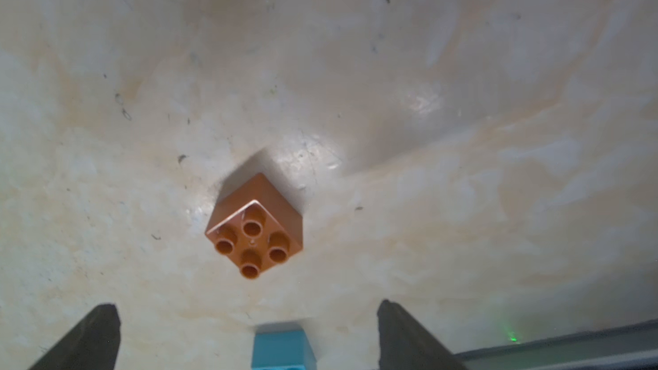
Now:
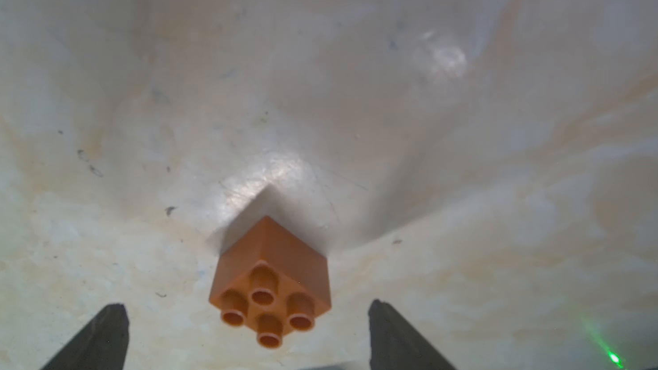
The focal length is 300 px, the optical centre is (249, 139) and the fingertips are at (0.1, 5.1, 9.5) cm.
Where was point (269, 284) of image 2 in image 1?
[258, 220]
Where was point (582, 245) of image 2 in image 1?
[491, 227]
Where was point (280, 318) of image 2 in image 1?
[260, 254]
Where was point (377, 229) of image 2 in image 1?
[345, 195]
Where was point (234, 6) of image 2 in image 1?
[266, 0]
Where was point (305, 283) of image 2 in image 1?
[286, 227]
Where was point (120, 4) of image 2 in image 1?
out of view
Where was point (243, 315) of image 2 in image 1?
[233, 245]
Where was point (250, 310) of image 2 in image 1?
[238, 242]
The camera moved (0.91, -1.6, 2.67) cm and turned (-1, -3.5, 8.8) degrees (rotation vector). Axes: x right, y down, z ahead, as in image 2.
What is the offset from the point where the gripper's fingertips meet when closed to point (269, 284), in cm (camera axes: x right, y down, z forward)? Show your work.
Match in image 1: (258, 220)
Lens distortion: small
Corrected for the turn = (258, 220) rotated by (1, 3.5, -8.8) degrees = (288, 211)
Parallax in y = 211 - 284 = -73 px
Pixels from centre = 211 - 139 = 72 px
Depth = (focal length * move down - pixels from centre * move ahead) / parallax = (300 * (-1.6) - 72 * 2.67) / (-73) = (-480 - 192.24) / (-73) = -672.24 / (-73) = 9.2 cm
Right of the camera ≈ 0.6 cm
Down from the camera ≈ 4.1 cm
Offset = (right, down, depth) - fingertips = (0.6, 4.1, 9.2) - (0.1, 5.1, 9.5) = (0.5, -1.0, -0.3) cm
Between the fingers? yes
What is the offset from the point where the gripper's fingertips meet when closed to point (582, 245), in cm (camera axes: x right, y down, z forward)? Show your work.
Match in image 1: (491, 227)
Lens distortion: small
Corrected for the turn = (491, 227) rotated by (1, 3.5, -8.8) degrees = (533, 185)
Parallax in y = 185 - 245 = -60 px
Pixels from centre = 185 - 139 = 46 px
Depth = (focal length * move down - pixels from centre * move ahead) / parallax = (300 * (-1.6) - 46 * 2.67) / (-60) = (-480 - 122.82) / (-60) = -602.82 / (-60) = 10.0 cm
Right of the camera ≈ 11.2 cm
Down from the camera ≈ 3.3 cm
Offset = (right, down, depth) - fingertips = (11.2, 3.3, 10.0) - (0.1, 5.1, 9.5) = (11.1, -1.8, 0.5) cm
Between the fingers? no
